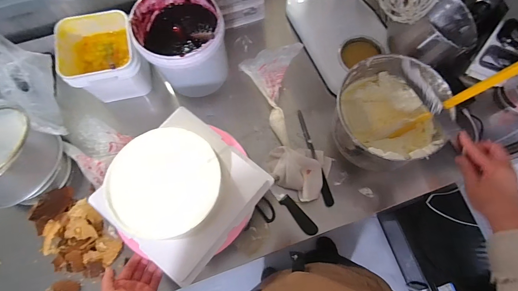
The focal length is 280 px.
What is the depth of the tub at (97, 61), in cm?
71.6
